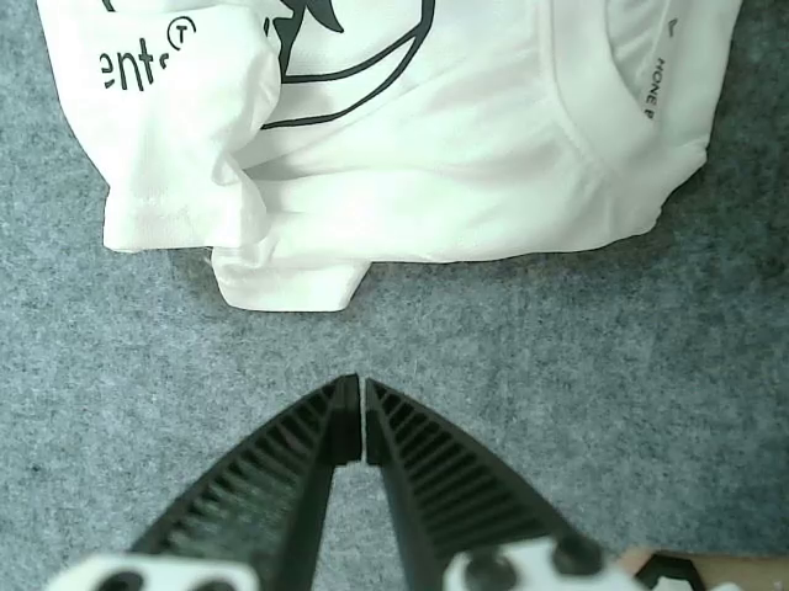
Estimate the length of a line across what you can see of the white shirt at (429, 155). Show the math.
Actual size ≈ 23.3 cm
Edges: (88, 155), (705, 155)
Apparent size = 705 - 88 = 617 px
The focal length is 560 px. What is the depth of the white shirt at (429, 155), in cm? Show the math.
Depth = focal length · actual size / apparent size = 560 · 23.3 / 617 = 21.1 cm
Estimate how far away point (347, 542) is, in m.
0.240
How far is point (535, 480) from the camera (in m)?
0.215
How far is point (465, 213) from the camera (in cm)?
19.1
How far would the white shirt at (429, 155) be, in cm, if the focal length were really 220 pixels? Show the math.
Depth = focal length · actual size / apparent size = 220 · 23.3 / 617 = 8.3 cm
